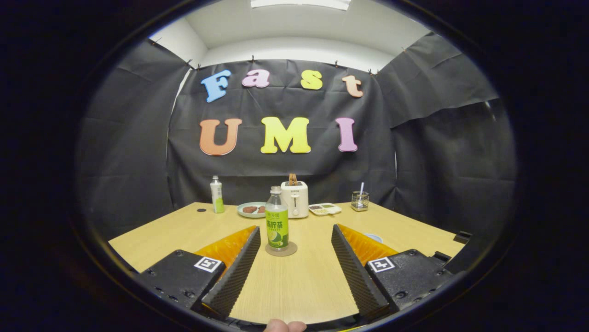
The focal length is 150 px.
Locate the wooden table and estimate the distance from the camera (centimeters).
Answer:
(184, 230), 37.9 centimeters

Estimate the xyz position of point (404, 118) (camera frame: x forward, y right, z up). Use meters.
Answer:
(0.898, 0.852, 0.470)

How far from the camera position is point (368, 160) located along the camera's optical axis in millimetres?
1054

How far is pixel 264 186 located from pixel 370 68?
5.571ft

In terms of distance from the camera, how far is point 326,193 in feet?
3.260

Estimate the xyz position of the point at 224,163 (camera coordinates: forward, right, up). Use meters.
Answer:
(0.873, -0.476, 0.042)

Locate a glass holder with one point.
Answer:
(359, 200)

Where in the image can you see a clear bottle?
(277, 216)

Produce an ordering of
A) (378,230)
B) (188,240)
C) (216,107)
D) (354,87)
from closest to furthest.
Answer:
(188,240) < (378,230) < (216,107) < (354,87)

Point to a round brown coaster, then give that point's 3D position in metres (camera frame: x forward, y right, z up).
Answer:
(283, 252), at (0.341, -0.041, -0.261)

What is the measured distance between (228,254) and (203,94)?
1.264 meters

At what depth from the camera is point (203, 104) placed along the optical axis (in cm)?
84.0

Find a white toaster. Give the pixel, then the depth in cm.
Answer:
[295, 198], 62.0 cm

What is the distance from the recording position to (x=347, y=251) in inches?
3.68

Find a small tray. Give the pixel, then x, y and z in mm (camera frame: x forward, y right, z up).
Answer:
(325, 209), at (710, 132, -232)

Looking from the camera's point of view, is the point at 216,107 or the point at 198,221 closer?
the point at 198,221

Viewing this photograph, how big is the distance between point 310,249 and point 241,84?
4.075 ft

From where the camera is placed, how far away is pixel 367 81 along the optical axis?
1.059 m

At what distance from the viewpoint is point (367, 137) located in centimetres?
106.2

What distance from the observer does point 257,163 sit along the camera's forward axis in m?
0.920

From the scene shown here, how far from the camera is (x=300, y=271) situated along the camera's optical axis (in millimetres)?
257

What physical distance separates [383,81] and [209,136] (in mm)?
1589

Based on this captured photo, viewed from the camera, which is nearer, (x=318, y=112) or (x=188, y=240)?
(x=188, y=240)
